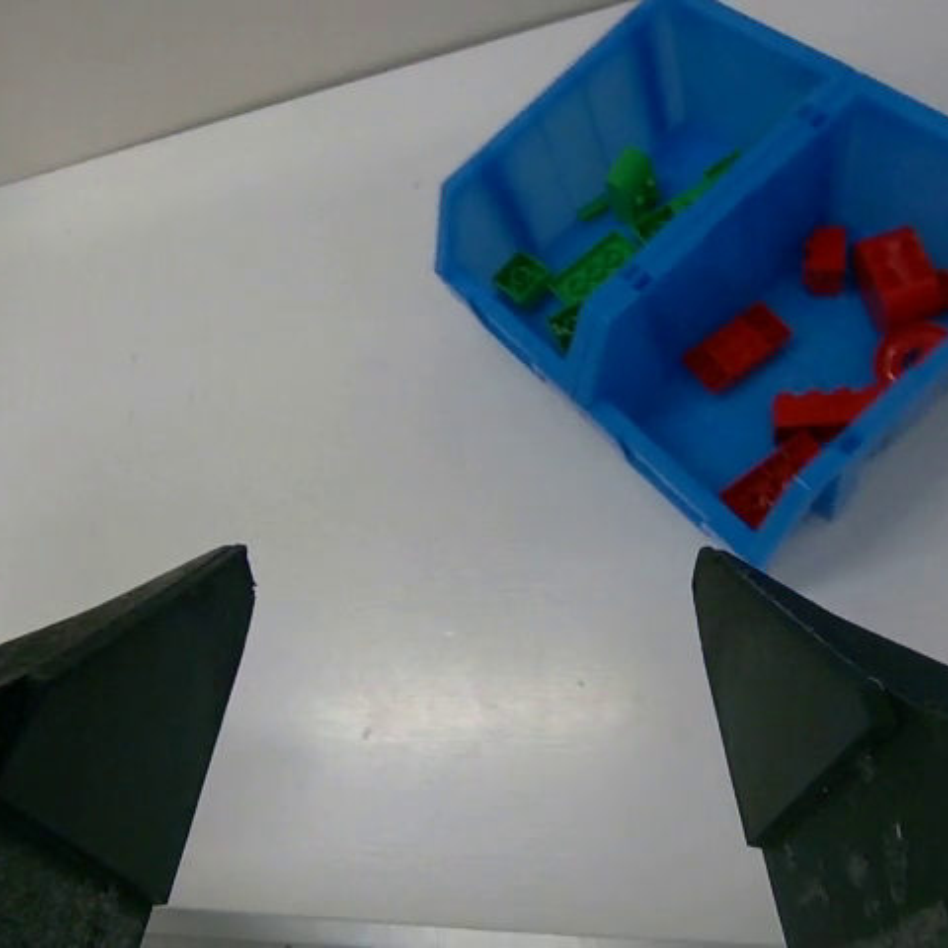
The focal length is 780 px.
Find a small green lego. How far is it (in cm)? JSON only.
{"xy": [567, 281], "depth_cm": 56.0}
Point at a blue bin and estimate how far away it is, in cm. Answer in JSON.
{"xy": [690, 83], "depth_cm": 54.6}
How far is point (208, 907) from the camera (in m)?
0.50
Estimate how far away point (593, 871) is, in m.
0.44
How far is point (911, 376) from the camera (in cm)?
36.4
